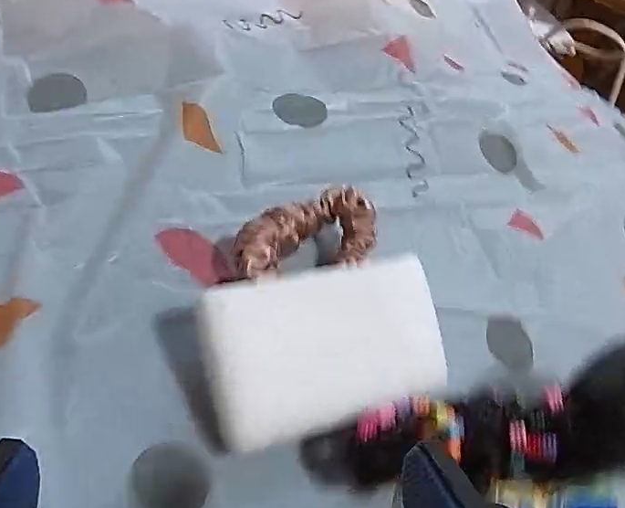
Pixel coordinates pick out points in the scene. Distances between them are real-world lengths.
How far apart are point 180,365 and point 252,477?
5.0 cm

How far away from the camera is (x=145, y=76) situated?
0.273 meters

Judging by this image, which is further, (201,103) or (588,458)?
(201,103)

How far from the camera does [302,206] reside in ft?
0.831

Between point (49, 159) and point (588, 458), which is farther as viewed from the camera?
point (49, 159)

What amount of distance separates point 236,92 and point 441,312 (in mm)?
155

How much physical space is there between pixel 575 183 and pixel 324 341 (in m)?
0.280

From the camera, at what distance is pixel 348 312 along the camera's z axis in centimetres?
20.8

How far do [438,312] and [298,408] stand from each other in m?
0.105

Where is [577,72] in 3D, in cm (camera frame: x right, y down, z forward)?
(56.2, -37.8, 103.6)

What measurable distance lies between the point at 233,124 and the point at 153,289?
0.347ft

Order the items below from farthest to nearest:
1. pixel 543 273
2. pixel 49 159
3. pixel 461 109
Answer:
1. pixel 461 109
2. pixel 543 273
3. pixel 49 159

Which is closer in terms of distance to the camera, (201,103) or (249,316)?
(249,316)

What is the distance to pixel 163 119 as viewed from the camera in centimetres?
26.1

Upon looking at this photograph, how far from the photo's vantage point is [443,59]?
0.380 meters

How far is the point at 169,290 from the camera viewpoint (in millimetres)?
221

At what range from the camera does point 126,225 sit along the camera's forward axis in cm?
22.7

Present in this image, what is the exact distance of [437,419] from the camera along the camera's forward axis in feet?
0.640

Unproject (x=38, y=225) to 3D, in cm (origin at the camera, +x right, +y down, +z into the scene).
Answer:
(-11.2, -1.3, 21.2)

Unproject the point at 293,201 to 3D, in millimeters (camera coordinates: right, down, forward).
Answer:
(-9, -25, 272)

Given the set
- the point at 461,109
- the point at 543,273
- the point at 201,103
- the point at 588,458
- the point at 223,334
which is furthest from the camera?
the point at 461,109

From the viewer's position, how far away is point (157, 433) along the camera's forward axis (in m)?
0.186

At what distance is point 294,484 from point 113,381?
0.077 meters
